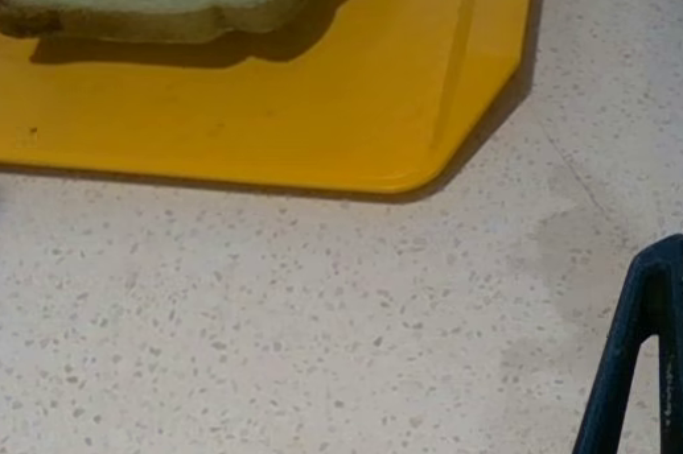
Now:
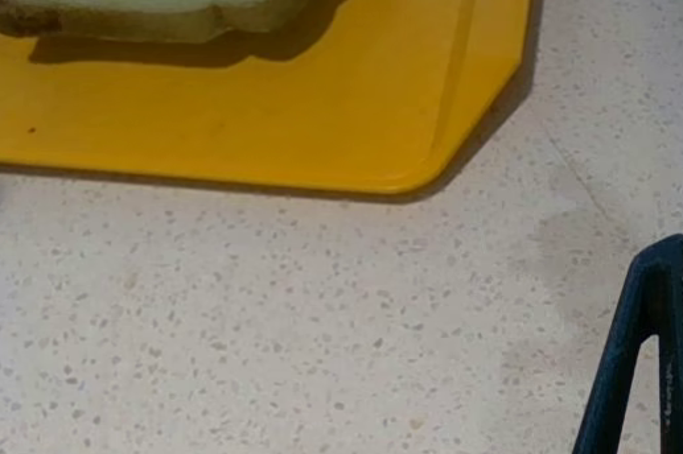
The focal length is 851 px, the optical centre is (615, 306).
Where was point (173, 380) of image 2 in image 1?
[174, 379]
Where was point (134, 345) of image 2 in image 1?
[134, 344]
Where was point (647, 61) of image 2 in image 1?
[646, 61]
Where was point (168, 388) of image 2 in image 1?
[168, 387]
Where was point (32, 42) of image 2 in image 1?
[33, 43]
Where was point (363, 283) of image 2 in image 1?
[363, 282]
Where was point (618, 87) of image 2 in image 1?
[617, 87]
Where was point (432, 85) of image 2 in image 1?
[432, 85]
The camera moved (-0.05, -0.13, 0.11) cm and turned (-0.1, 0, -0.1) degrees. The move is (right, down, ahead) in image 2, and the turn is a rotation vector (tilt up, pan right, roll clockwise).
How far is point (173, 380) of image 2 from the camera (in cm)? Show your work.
Same point in image 1: (174, 379)
Lens distortion: small
With the camera's turn undone = (174, 379) rotated by (0.1, 0, 0.1) degrees = (174, 377)
Parallax in y = 377 - 380 = -3 px, too small to triangulate
Depth: about 33.3 cm
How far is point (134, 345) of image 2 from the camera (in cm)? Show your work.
Same point in image 1: (134, 344)
Lens distortion: small
With the camera's turn undone = (134, 344) rotated by (0.1, 0, 0.1) degrees = (134, 342)
Parallax in y = 342 - 345 = -3 px, too small to triangulate
Depth: about 33.9 cm
